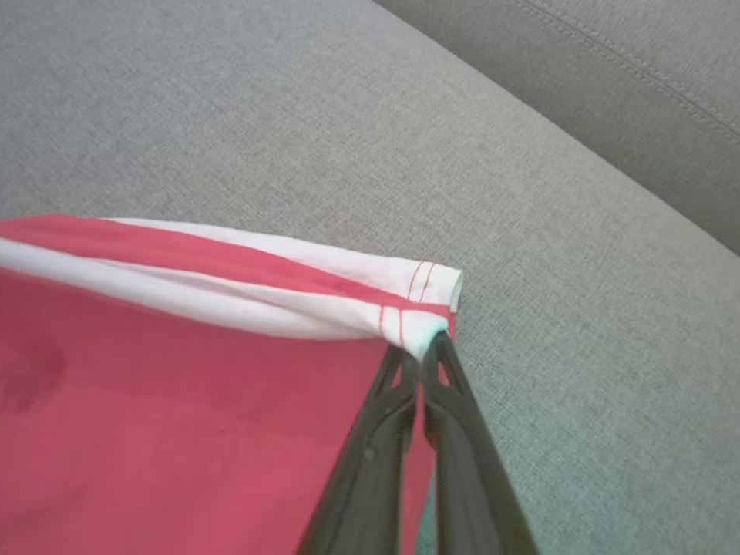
Point x=526, y=233 appears at a camera distance of 18.1 centimeters.
From where the picture was taken, point x=730, y=153 is about 26.3 centimeters away.
The range from the camera to point x=364, y=182 is 19.3 centimeters.
Relative to the camera, point x=635, y=169 sits at a depth of 30.9 centimeters.
Of point x=280, y=215 and point x=334, y=420, the one in front from the camera's view is point x=334, y=420.
Along the camera's viewing axis, point x=462, y=120 is 21.6 centimeters out.
The distance separating point x=462, y=120 and point x=280, y=215 is roughly 11.4 centimeters.
Point x=635, y=169 and point x=334, y=420 sit about 33.2 centimeters from each other.
